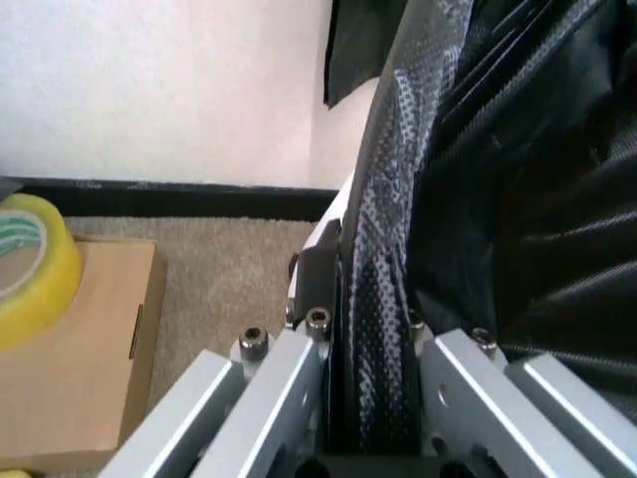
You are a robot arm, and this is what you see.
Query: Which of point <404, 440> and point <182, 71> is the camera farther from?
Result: Farther: point <182, 71>
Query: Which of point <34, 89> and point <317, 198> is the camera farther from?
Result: Farther: point <317, 198>
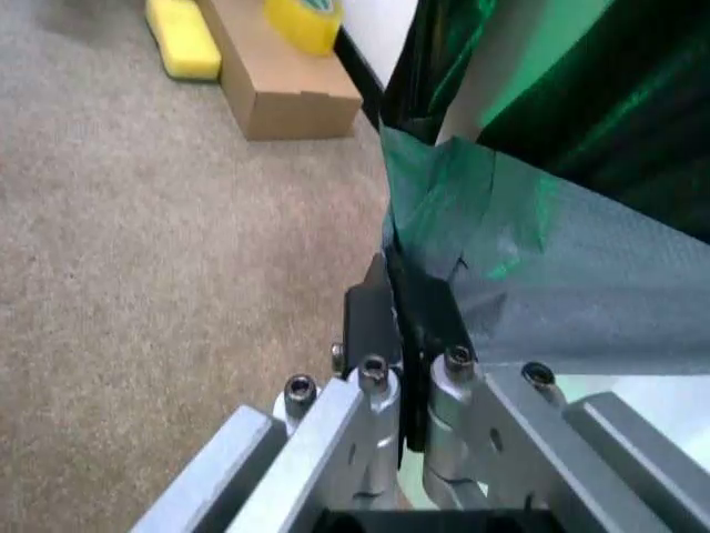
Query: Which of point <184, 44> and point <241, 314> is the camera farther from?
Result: Farther: point <184, 44>
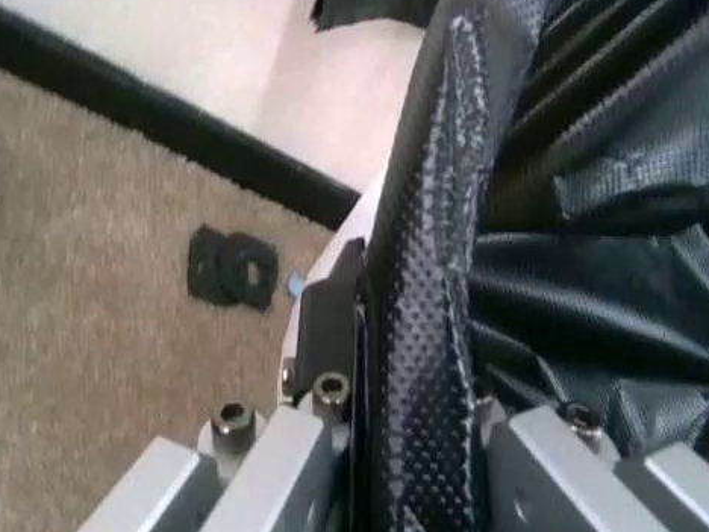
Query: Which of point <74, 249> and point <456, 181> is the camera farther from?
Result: Farther: point <74, 249>
